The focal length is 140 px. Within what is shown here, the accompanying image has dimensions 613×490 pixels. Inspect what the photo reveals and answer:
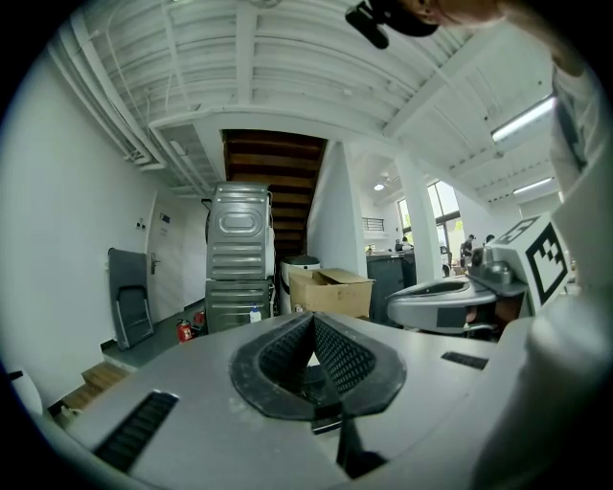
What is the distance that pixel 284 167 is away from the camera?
1731 mm

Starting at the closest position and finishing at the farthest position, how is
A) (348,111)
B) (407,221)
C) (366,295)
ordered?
(366,295) → (348,111) → (407,221)

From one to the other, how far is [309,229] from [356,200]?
4.529ft

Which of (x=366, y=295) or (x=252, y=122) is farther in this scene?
(x=252, y=122)

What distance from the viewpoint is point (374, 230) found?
5789 mm

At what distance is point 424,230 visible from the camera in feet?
4.404

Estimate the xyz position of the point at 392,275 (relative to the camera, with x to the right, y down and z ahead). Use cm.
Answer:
(90.9, 34.9, 144.4)

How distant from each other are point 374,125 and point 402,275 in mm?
1802

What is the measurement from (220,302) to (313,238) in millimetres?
1736

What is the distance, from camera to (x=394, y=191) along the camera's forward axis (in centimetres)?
508.1

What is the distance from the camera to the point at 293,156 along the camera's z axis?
1.710 metres

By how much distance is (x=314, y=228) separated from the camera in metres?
2.398

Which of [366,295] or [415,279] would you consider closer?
[366,295]

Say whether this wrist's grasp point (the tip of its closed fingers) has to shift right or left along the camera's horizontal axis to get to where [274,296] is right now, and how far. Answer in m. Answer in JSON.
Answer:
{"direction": "left", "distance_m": 0.292}

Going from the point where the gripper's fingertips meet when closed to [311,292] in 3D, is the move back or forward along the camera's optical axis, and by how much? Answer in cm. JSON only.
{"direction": "forward", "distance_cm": 76.7}

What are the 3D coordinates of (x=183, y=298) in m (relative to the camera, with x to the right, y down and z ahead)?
(-2.704, 1.178, 2.416)

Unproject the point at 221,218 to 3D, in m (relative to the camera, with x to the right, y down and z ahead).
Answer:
(-0.693, -0.196, 1.033)

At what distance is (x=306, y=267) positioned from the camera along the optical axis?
176.3 cm

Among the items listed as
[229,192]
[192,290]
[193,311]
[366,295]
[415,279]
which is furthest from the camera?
[192,290]

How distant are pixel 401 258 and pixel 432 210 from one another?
27.30 inches

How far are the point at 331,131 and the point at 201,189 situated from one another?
7.551 ft

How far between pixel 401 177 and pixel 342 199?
36.12 inches

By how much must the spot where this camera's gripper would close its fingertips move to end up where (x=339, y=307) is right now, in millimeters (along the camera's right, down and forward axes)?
(195, 380, 804)

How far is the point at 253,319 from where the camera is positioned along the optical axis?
27.65 inches

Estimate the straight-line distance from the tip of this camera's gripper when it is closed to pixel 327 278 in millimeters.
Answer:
1183

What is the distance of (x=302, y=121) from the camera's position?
3.797 ft

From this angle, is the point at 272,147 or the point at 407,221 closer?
the point at 272,147
